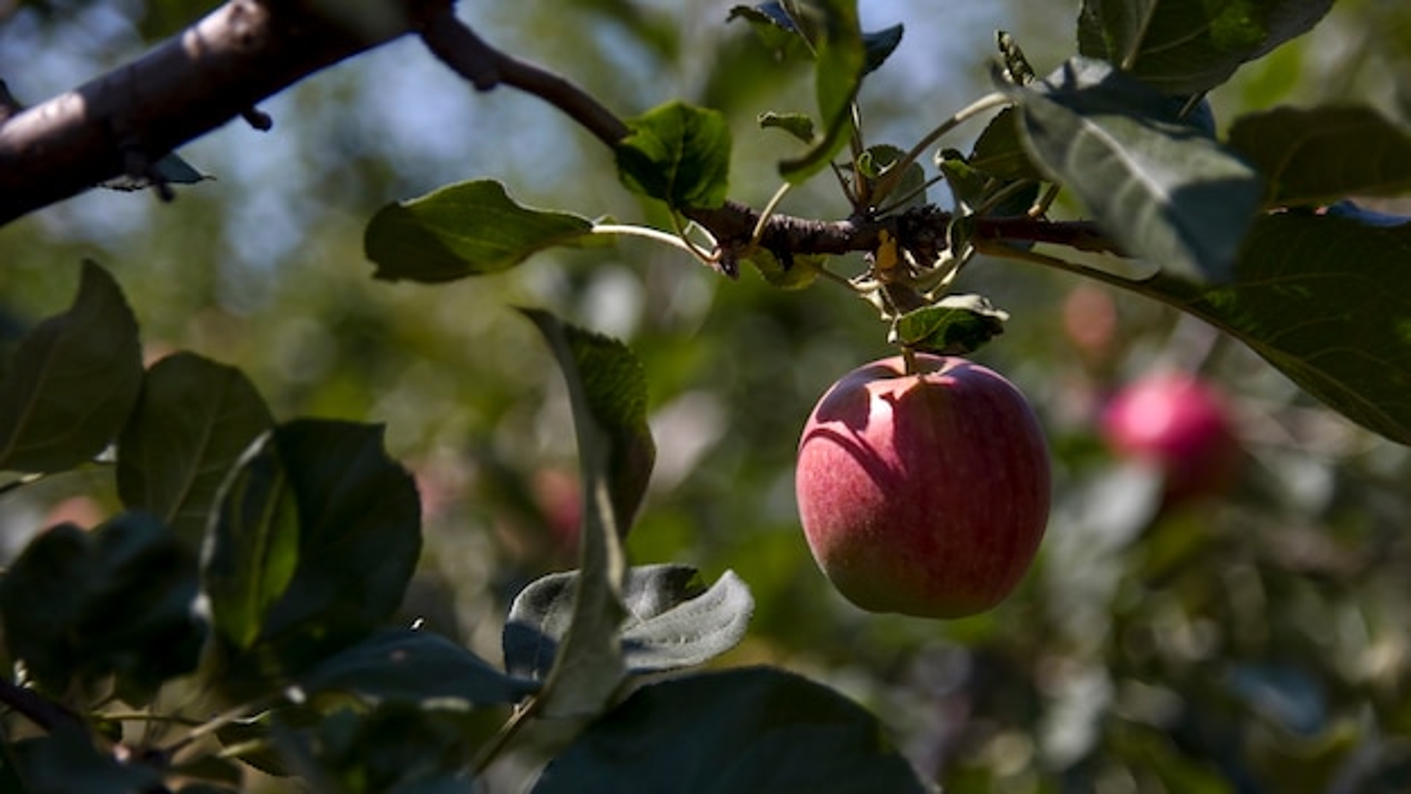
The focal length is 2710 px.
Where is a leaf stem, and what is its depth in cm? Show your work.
Position in the image: (936, 136)
Edge pixels: (873, 190), (1001, 93)
Apparent span = sqrt((1001 - 873)**2 + (190 - 93)**2) = 161 px
True span ~ 4.8 cm
Distance from the camera = focal length * true span / apparent span = 2710 * 4.8 / 161 = 80.8 cm
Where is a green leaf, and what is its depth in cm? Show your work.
Position in the image: (605, 508)
Edge pixels: (591, 711), (605, 337)
Apparent span = sqrt((605 - 591)**2 + (711 - 337)**2) = 374 px
True span ~ 9.1 cm
Distance from the camera = focal length * true span / apparent span = 2710 * 9.1 / 374 = 65.9 cm
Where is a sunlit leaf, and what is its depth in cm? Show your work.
Position in the image: (1141, 168)
Edge pixels: (1033, 84), (1238, 246)
Apparent span = sqrt((1238 - 1033)**2 + (246 - 84)**2) = 261 px
True span ~ 6.2 cm
Distance from the camera = focal length * true span / apparent span = 2710 * 6.2 / 261 = 64.4 cm
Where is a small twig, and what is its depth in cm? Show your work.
Position in the image: (517, 75)
Edge pixels: (422, 30), (627, 134)
Apparent span = sqrt((627 - 422)**2 + (134 - 30)**2) = 230 px
True span ~ 5.9 cm
Distance from the camera = focal length * true span / apparent span = 2710 * 5.9 / 230 = 69.5 cm
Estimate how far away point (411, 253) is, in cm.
80.6
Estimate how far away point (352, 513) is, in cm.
67.1
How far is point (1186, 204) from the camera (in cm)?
63.1
